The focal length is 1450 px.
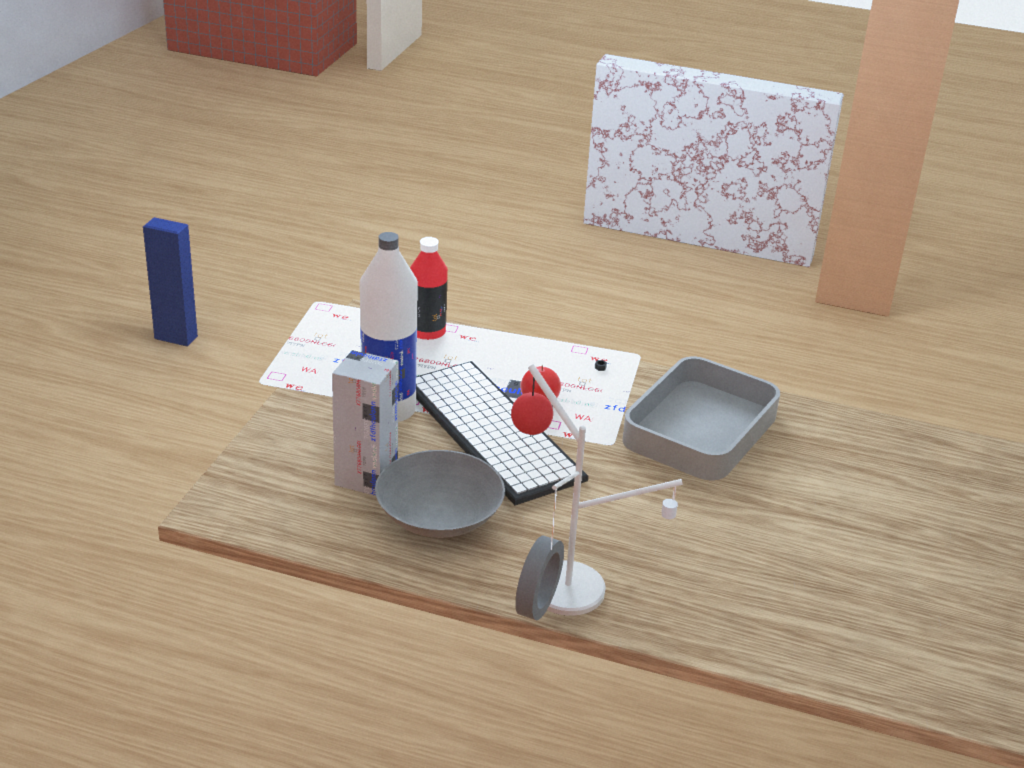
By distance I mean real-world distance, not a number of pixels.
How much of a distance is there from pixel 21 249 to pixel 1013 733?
328.3cm

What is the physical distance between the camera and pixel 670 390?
7.902 ft

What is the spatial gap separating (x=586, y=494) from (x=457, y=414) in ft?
0.866

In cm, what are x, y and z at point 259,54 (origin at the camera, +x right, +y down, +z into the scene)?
(-94.9, -123.8, 545.2)

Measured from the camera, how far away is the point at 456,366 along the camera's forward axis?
2421mm

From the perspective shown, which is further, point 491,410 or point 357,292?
point 357,292

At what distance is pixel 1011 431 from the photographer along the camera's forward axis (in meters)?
3.699

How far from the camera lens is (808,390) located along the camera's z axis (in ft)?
12.507

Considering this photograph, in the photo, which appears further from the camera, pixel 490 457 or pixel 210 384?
pixel 210 384

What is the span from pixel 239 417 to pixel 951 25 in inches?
80.45

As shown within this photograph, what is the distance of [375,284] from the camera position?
2.179m

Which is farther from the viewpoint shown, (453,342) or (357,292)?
(357,292)

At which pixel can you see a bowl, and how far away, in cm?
(439, 492), 215.7 cm

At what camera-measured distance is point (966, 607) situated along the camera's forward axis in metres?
2.008

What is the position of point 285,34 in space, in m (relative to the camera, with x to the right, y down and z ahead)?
(-0.839, -1.294, 5.372)

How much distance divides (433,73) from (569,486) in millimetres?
3602

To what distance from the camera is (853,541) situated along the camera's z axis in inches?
83.32

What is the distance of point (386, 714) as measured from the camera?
2796mm
